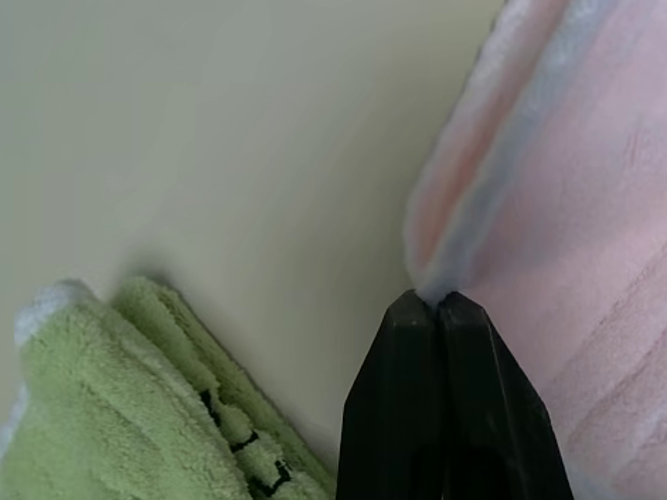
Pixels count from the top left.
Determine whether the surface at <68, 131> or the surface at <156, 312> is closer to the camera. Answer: the surface at <156, 312>
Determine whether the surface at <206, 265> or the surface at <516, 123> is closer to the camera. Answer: the surface at <516, 123>
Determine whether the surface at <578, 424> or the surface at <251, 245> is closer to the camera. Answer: the surface at <578, 424>
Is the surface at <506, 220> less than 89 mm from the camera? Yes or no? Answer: no
